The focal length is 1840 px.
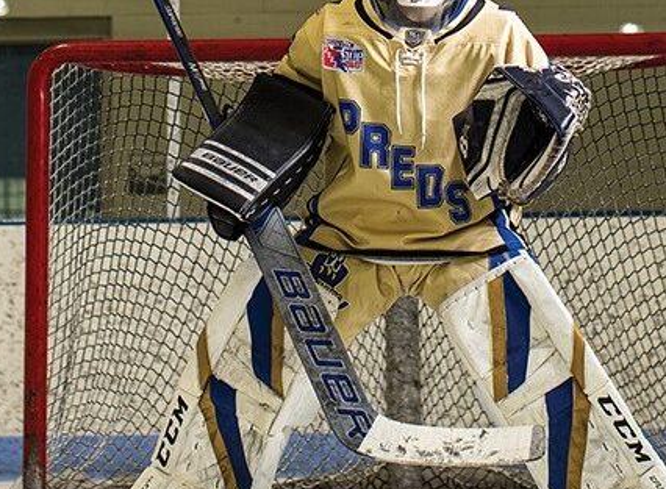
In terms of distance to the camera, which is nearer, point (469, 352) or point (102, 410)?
point (469, 352)

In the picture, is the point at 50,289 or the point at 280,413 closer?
the point at 280,413

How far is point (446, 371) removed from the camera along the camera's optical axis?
4.57m

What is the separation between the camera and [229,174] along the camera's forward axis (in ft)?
8.47

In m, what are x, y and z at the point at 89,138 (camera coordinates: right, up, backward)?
(-0.54, 0.23, -4.08)

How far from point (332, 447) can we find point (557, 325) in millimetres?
2097

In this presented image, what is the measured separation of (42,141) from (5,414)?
1.52m

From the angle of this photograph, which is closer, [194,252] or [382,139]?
[382,139]

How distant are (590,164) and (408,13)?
191cm

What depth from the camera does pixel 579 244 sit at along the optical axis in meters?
4.65

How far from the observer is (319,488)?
401cm

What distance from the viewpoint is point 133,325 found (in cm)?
453

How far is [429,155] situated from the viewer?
257 centimetres

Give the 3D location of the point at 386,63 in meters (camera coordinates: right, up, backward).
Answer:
(0.08, 0.25, -2.58)

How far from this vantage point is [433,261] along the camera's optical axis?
2589mm

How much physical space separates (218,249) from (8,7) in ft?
4.54

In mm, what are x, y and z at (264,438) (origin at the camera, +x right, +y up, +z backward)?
(-95, -270, -2603)

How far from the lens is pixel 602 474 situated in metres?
2.57

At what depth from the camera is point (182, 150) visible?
4703 millimetres

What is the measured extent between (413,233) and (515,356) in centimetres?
22

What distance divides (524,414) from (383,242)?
310mm
